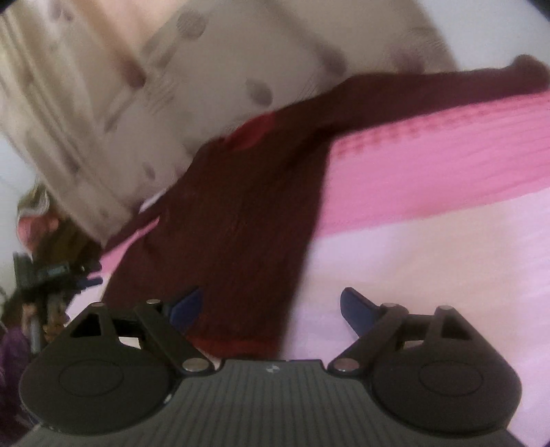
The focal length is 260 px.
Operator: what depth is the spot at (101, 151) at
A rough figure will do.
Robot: 29 in.
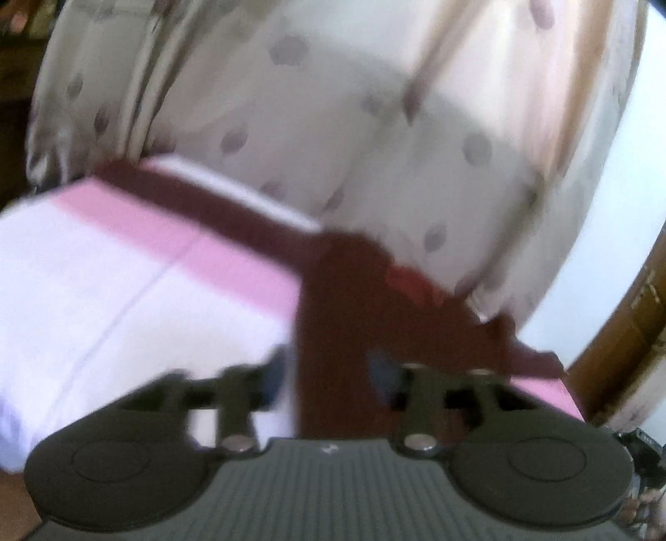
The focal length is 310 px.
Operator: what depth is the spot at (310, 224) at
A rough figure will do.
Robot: 25 in.
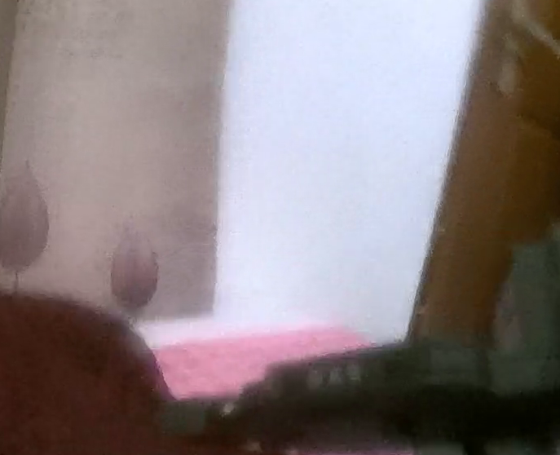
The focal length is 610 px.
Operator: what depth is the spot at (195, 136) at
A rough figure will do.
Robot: 23 in.
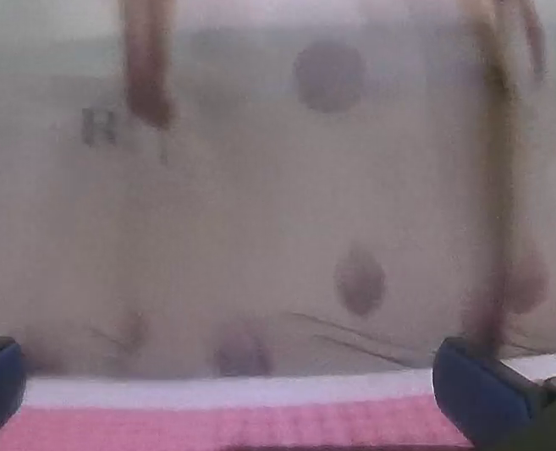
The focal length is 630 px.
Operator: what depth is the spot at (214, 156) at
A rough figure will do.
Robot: 25 in.
